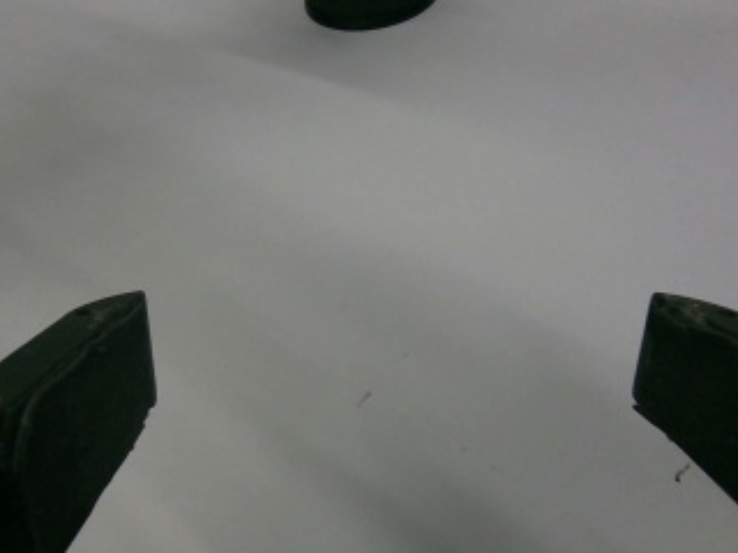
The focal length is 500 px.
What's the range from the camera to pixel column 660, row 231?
Roughly 18.1 centimetres.
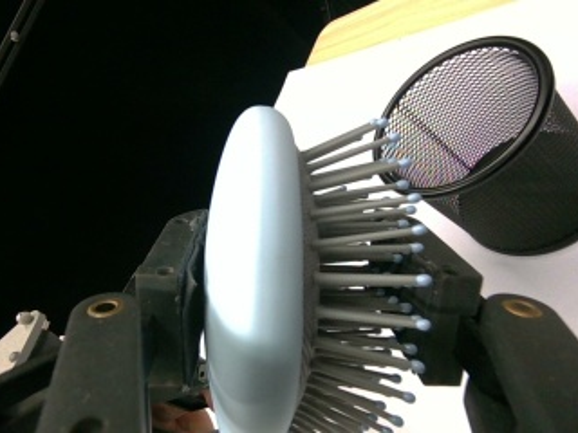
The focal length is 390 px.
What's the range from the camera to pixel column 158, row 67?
Roughly 110.6 centimetres.
